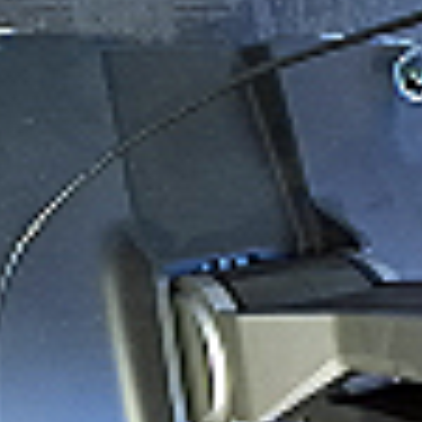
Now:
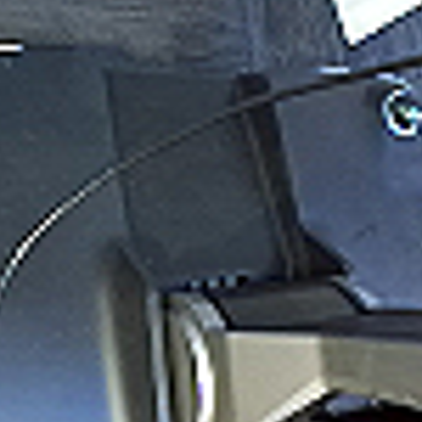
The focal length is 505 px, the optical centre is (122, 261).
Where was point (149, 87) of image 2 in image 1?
[148, 64]
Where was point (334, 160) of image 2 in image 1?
[344, 129]
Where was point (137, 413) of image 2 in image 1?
[151, 400]
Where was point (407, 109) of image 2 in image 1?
[419, 74]
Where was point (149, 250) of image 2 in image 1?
[155, 233]
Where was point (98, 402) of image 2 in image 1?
[110, 390]
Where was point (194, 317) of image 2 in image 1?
[204, 301]
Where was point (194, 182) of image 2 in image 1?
[199, 161]
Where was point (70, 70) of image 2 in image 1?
[65, 51]
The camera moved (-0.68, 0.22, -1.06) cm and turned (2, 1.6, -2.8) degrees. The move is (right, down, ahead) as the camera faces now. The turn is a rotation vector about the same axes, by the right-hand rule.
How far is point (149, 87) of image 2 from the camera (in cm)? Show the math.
Same point in image 1: (148, 64)
Lens distortion: small
With the camera's turn undone = (148, 64) rotated by (-2, -1.6, 2.8) degrees = (143, 85)
Shift in x = 143 - 149 = -6 px, too small to triangulate
Estimated depth ≈ 54.9 cm
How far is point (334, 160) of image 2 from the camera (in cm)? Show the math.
Same point in image 1: (344, 129)
Lens distortion: small
With the camera's turn undone = (344, 129) rotated by (-2, -1.6, 2.8) degrees = (331, 160)
Shift in x = 331 - 334 = -3 px, too small to triangulate
Estimated depth ≈ 56.1 cm
